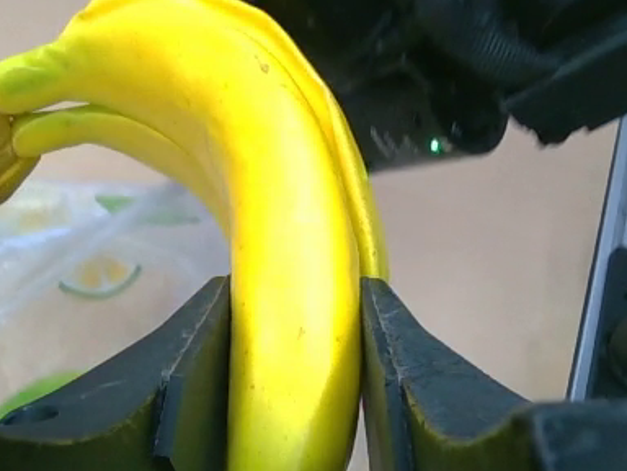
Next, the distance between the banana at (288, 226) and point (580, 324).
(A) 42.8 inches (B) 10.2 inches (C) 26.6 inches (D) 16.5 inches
(D) 16.5 inches
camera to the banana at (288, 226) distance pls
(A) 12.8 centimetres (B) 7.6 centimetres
(A) 12.8 centimetres
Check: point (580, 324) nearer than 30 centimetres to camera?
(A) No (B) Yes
(A) No
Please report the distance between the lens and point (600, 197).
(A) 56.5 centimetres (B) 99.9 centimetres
(A) 56.5 centimetres
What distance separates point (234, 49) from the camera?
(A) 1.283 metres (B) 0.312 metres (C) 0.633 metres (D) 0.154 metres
(D) 0.154 metres
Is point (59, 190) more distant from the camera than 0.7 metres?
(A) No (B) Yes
(A) No
